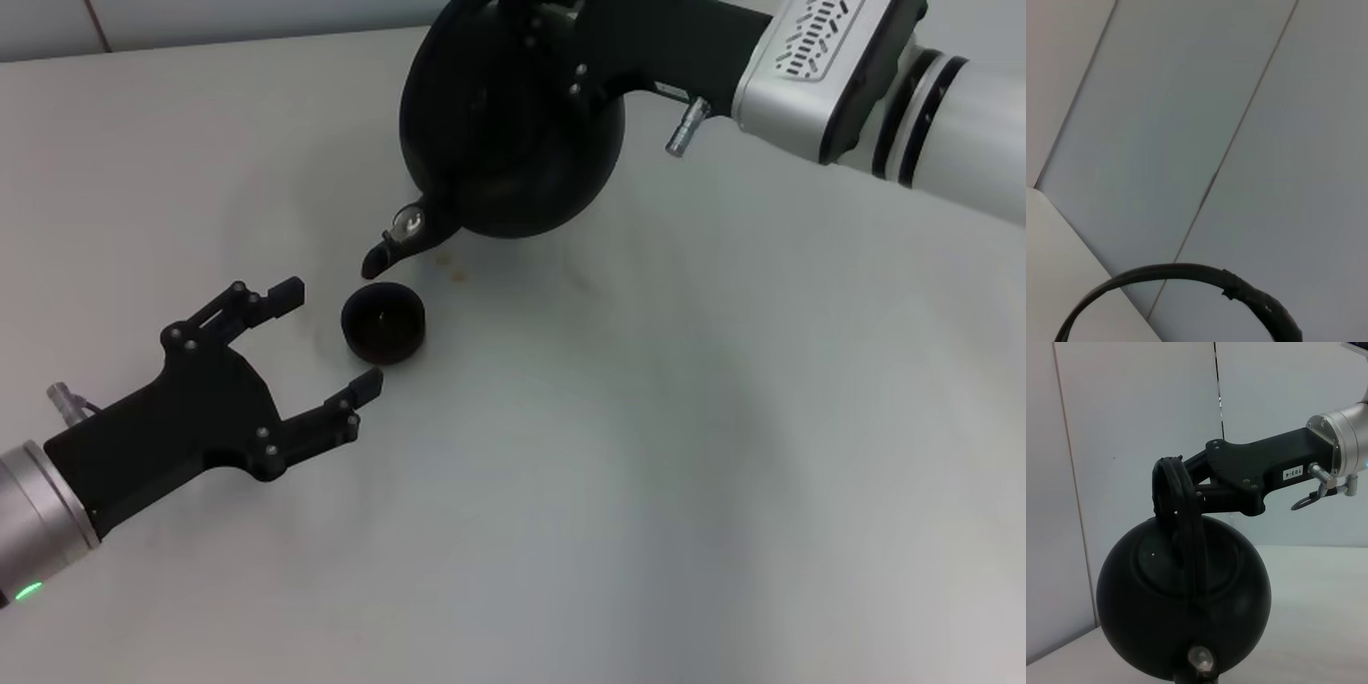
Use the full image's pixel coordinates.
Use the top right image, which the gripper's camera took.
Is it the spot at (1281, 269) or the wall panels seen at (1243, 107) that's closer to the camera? the spot at (1281, 269)
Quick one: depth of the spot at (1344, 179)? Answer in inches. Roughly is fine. approx. 16 inches
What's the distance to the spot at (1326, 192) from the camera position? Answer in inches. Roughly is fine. approx. 16 inches
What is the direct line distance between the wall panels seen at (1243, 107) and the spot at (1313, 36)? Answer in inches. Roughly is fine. approx. 4 inches
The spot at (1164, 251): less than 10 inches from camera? no
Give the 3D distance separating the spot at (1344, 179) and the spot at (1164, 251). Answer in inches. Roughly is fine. approx. 10 inches
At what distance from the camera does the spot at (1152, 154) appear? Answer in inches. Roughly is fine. approx. 23 inches
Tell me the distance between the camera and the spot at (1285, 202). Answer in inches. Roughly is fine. approx. 17 inches
